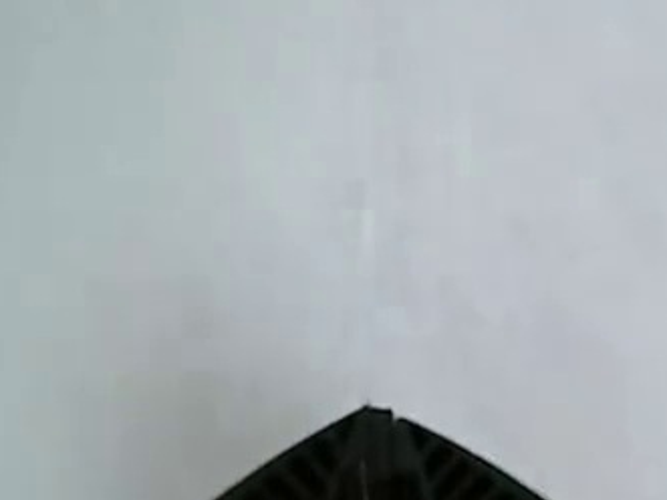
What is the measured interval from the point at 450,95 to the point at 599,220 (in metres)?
0.059

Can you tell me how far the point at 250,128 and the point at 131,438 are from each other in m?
0.096

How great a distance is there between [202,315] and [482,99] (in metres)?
0.097

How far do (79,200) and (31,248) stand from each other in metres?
0.021

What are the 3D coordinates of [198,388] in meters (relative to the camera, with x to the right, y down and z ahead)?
(-0.036, 0.037, 0.249)

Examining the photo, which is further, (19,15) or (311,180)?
(19,15)

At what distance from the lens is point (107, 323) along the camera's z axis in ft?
0.892

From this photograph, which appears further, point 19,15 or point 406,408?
point 19,15

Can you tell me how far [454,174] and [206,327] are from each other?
0.264 feet

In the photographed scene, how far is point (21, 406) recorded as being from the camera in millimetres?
274

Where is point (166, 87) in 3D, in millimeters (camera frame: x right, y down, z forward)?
(-52, -51, 300)

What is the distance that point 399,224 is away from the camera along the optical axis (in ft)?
0.794

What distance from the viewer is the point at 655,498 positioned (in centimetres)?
18.8

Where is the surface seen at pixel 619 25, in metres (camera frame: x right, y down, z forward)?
(0.075, -0.059, 0.236)

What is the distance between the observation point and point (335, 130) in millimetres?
264

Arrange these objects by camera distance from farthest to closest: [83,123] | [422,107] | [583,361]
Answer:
[83,123], [422,107], [583,361]

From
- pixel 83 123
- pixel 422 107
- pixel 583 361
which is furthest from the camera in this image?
pixel 83 123

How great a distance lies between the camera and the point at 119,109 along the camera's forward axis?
30.5 cm

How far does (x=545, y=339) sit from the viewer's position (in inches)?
8.34

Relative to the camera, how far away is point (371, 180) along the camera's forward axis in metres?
0.251

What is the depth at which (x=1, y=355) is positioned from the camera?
0.935 feet

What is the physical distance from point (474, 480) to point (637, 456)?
0.092 metres

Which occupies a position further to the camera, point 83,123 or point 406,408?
point 83,123
